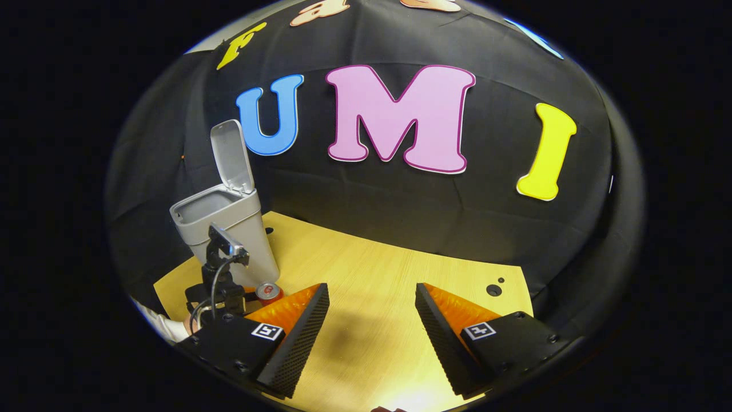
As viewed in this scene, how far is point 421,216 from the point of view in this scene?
0.499 meters

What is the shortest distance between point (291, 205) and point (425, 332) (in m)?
0.663

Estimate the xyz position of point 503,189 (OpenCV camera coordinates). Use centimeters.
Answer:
(33.0, -6.0, 36.0)

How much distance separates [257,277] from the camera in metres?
0.370

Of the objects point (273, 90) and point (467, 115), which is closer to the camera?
point (467, 115)

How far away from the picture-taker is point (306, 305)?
10.6 centimetres

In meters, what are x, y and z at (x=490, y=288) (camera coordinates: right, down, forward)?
(0.365, 0.262, 0.414)

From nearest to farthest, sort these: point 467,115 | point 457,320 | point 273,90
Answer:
point 457,320
point 467,115
point 273,90

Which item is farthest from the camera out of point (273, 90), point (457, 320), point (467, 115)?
point (273, 90)

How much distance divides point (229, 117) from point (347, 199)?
0.655 m

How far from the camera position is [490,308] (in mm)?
346

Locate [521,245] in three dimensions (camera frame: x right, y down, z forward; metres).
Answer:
(0.482, 0.122, 0.419)

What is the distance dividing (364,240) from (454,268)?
328 mm

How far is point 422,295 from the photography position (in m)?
0.121

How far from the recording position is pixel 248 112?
456mm

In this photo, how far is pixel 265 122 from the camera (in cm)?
46.9

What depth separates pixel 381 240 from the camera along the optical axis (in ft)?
2.039

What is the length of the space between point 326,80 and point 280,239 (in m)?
0.612

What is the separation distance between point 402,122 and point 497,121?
0.220m

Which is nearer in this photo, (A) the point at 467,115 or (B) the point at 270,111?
(A) the point at 467,115

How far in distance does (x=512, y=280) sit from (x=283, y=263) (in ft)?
2.455

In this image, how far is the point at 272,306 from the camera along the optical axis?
0.095 meters

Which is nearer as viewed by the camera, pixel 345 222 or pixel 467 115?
pixel 467 115
